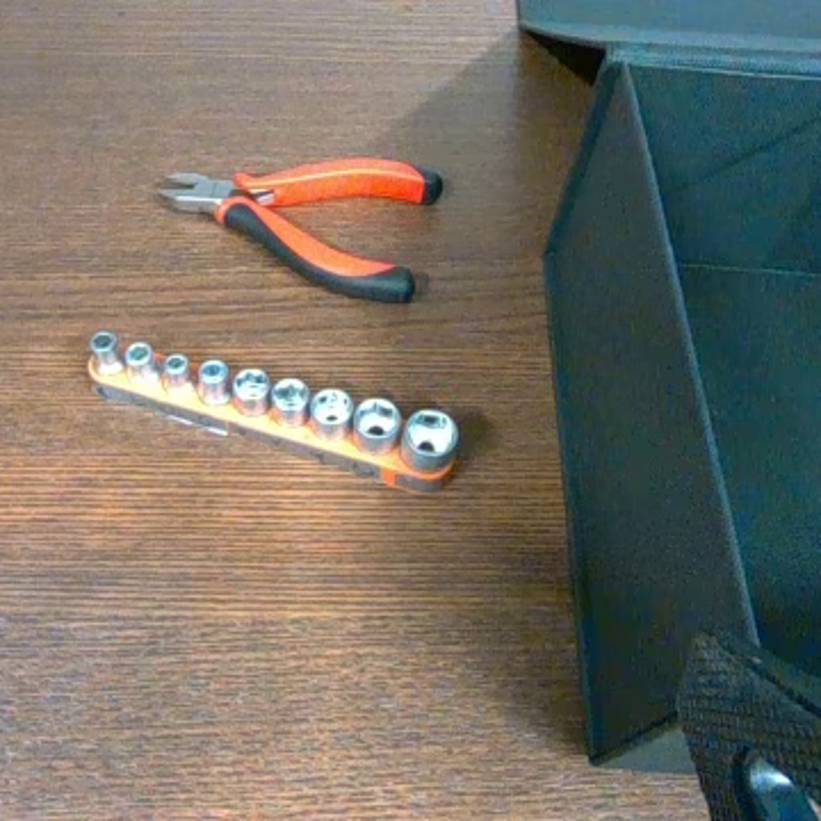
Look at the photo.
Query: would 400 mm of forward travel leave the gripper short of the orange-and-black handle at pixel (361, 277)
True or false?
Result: False.
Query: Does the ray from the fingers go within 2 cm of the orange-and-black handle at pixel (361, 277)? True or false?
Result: True.
